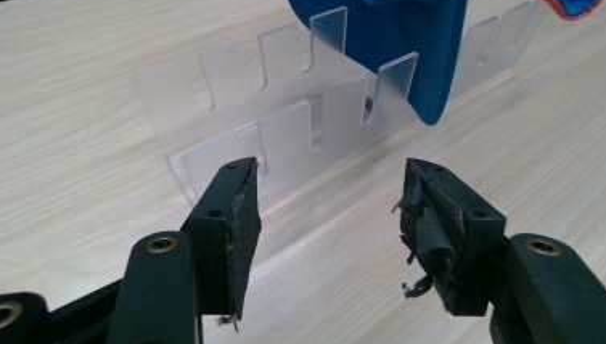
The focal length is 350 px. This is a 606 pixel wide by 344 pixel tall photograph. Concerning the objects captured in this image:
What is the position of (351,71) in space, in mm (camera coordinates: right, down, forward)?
(39, -80, 279)

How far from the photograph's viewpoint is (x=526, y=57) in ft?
1.05

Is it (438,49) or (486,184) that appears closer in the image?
(438,49)

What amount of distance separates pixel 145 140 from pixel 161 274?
20.9 cm

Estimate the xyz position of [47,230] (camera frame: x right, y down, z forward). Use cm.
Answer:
(-15.0, 3.4, 20.3)

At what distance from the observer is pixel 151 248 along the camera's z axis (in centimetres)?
7.0

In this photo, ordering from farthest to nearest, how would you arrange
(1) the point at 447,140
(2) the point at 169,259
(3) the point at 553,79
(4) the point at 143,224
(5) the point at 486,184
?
1. (3) the point at 553,79
2. (1) the point at 447,140
3. (5) the point at 486,184
4. (4) the point at 143,224
5. (2) the point at 169,259

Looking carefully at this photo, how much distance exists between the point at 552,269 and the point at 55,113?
1.034 ft

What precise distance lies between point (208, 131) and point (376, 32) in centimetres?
12.9

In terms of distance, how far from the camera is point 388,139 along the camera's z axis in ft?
0.83

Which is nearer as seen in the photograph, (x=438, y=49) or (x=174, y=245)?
(x=174, y=245)

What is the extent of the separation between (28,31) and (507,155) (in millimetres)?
437

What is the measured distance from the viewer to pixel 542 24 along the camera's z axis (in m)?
0.36

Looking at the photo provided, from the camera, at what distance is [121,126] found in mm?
257

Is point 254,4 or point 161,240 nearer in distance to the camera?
point 161,240

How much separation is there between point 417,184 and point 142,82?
154mm

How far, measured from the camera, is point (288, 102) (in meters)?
0.26

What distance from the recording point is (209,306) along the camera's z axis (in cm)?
7.8

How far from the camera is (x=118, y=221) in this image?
0.21 meters

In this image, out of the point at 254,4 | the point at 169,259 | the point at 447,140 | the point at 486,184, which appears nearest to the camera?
the point at 169,259

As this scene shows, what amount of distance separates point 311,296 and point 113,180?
147 millimetres

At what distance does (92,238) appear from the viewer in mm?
200

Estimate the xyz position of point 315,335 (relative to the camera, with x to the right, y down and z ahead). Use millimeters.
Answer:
(6, 79, 169)
